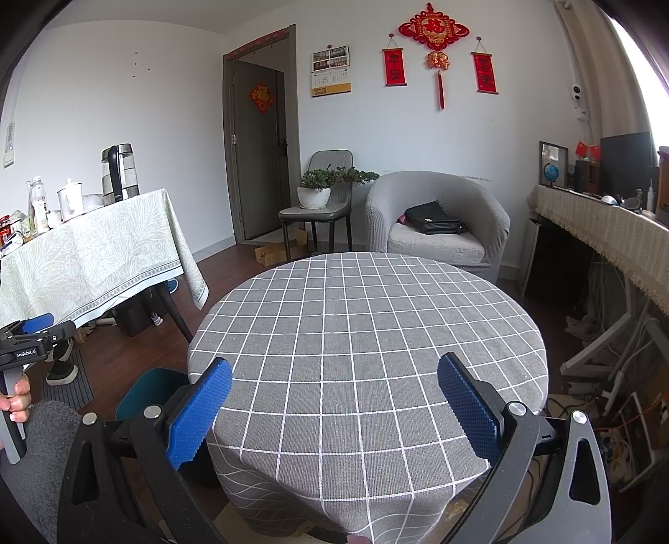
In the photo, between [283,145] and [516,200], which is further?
[283,145]

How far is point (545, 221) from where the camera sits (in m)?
1.109

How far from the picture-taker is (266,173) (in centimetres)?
266.1

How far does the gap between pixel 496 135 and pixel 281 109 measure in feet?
7.921

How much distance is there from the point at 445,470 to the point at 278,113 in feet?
10.756

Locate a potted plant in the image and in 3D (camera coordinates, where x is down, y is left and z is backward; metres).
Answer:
(322,188), at (-0.581, 0.071, -1.522)

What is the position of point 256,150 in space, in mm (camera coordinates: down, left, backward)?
(-1429, 843, -2450)

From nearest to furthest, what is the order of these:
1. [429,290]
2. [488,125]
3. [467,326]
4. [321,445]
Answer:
[321,445] → [467,326] → [429,290] → [488,125]

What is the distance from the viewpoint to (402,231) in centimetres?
126.8

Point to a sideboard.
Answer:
[611, 239]

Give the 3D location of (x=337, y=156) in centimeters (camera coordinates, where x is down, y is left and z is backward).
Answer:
(-90.5, -2.6, -169.5)

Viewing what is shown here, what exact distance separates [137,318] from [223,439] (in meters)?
1.384

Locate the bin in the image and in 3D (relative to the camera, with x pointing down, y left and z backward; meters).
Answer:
(146,391), at (0.300, 0.513, -0.518)

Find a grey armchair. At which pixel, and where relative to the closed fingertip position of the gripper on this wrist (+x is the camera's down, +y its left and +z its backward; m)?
(435,221), offset (-0.353, -0.531, -1.126)

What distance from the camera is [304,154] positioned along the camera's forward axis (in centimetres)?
184.6

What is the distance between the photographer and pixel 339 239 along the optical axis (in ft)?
6.639

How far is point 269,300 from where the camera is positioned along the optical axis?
398mm

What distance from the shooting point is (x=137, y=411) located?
1.526ft

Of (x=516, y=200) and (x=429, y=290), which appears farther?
(x=516, y=200)

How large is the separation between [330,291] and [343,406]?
0.224 m

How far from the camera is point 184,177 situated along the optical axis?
1.840m
